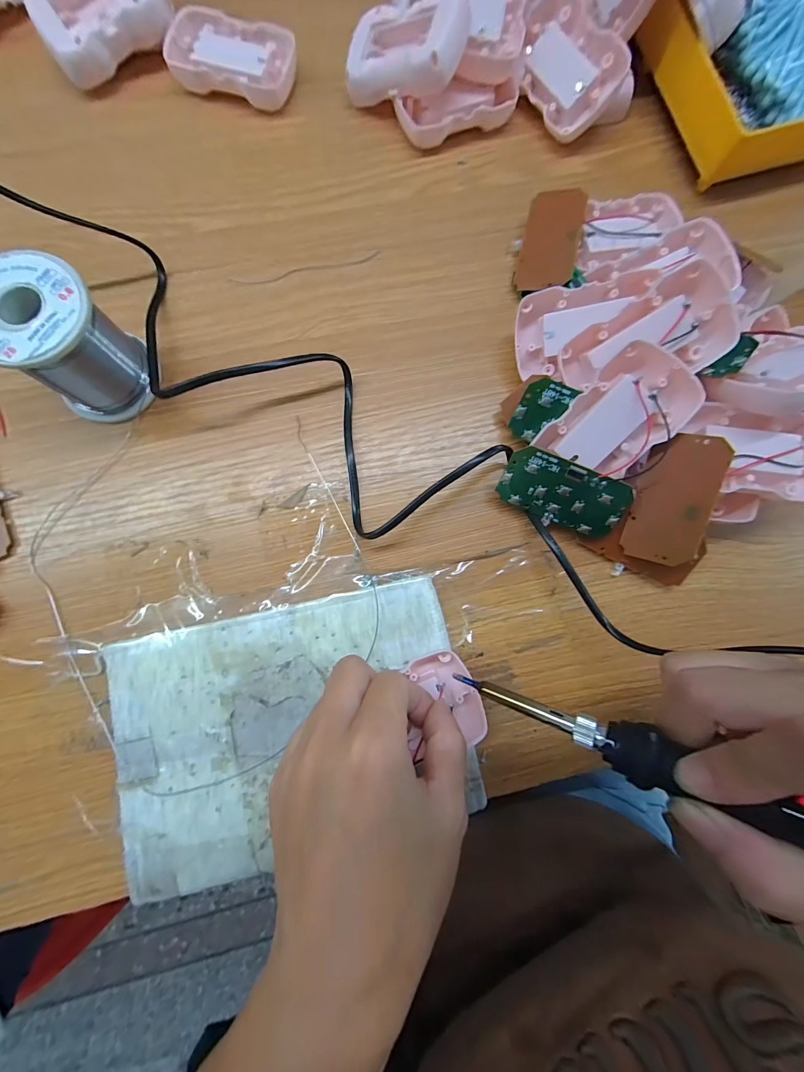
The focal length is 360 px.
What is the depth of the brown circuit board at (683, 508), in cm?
21.2
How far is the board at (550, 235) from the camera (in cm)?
25.0
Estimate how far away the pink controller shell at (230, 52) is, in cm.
26.7
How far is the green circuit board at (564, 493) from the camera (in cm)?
22.1
